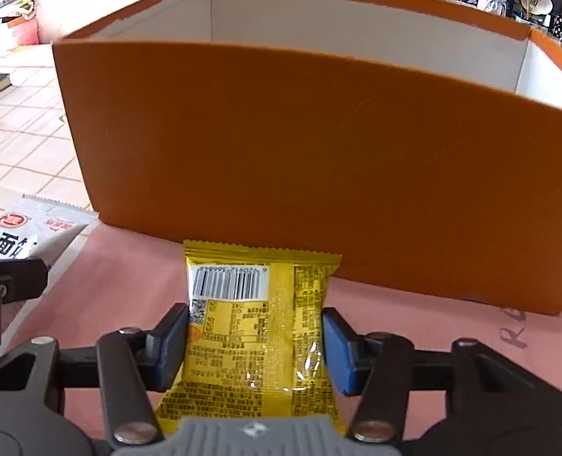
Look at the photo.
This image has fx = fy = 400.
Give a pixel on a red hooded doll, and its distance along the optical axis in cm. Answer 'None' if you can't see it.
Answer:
None
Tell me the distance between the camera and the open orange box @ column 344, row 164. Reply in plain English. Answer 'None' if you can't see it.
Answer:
The z-distance from the camera to the open orange box @ column 344, row 164 is 16.2 cm.
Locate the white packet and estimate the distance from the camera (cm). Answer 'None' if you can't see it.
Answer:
column 19, row 237, 15.9 cm
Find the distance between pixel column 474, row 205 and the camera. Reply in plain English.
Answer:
From the lens, pixel column 474, row 205 is about 15.9 cm away.
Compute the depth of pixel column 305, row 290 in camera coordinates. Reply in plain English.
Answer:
Judging by eye, pixel column 305, row 290 is 13.5 cm from the camera.
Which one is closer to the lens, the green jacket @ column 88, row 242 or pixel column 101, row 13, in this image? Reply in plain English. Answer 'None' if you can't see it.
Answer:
None
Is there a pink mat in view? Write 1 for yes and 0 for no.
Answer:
1
